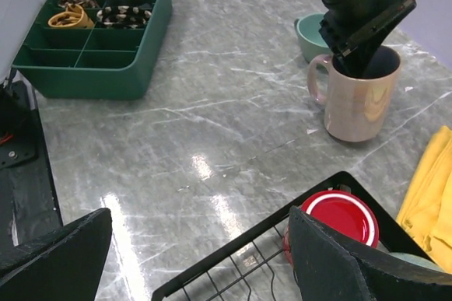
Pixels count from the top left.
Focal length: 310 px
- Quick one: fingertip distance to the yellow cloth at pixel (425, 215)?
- 37.2 cm
